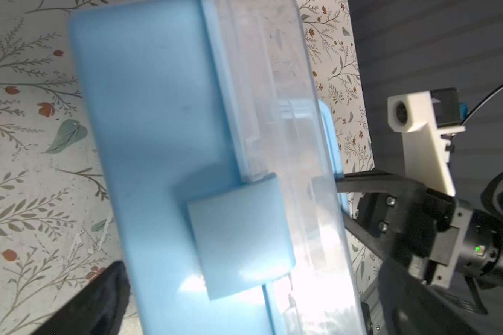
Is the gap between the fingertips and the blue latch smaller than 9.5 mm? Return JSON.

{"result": false}

